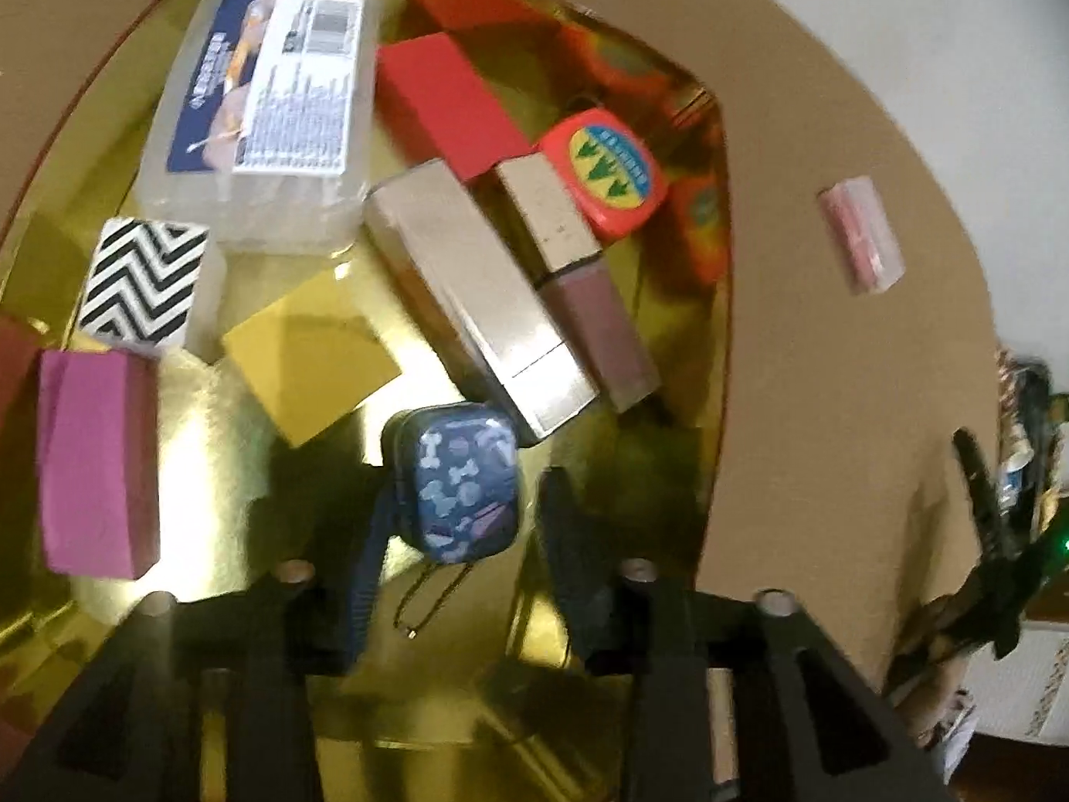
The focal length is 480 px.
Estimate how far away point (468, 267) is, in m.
0.123
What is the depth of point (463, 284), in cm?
12.2
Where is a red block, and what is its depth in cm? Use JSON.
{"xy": [436, 107], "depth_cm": 13.1}
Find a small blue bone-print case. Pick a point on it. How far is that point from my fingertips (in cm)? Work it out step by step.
Where the fingertips would meet: at (471, 486), depth ≈ 13.1 cm
Small blue bone-print case: at (449, 456), depth ≈ 11.1 cm
Forward = object depth - fingertip depth = 11.1 - 13.1 = -2.0 cm
Right of the fingertips ≈ -0.5 cm
Down from the fingertips ≈ -1.2 cm
Straight-line distance = sqrt(forward^2 + right^2 + down^2) = sqrt((-2.0)^2 + (-0.5)^2 + (-1.2)^2) = 2.4 cm
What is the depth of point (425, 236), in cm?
12.1
